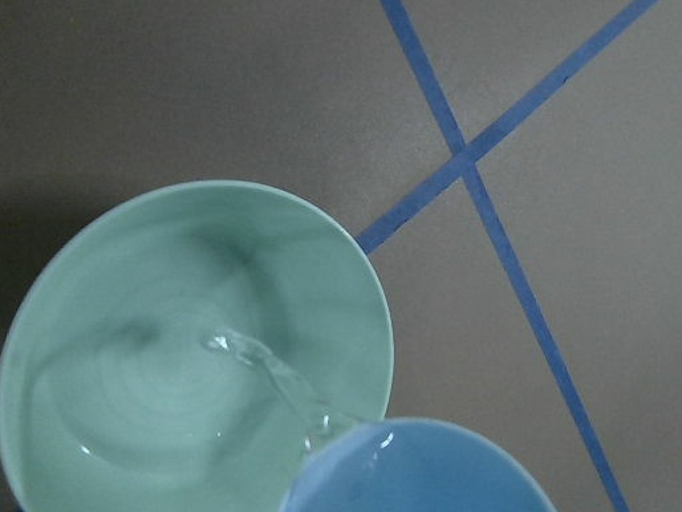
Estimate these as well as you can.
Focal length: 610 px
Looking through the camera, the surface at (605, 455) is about 35.8 centimeters away.
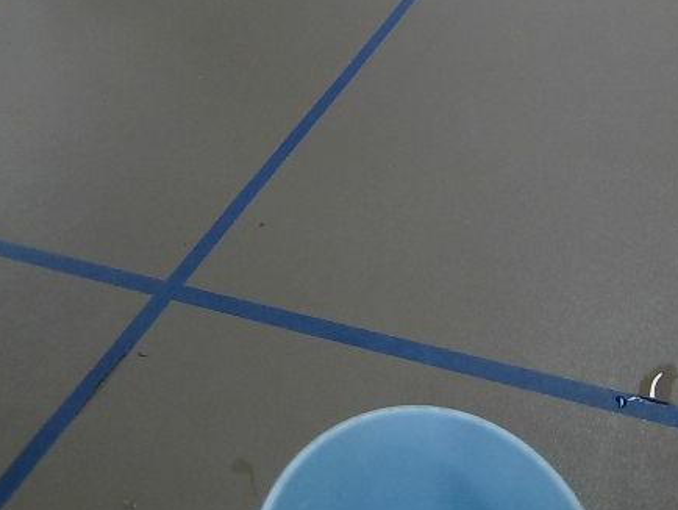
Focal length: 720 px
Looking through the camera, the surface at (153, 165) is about 43.1 centimeters away.
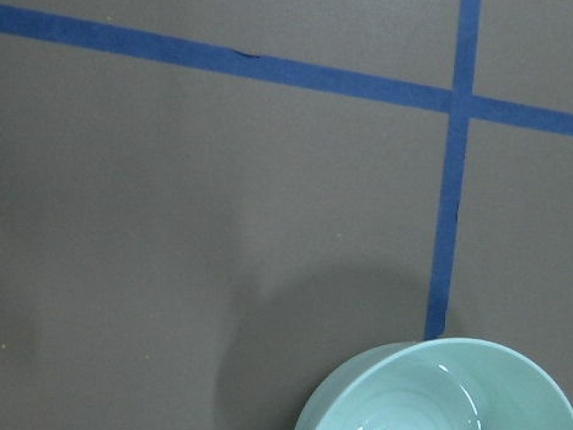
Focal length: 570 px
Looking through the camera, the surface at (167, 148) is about 22.2 centimeters away.
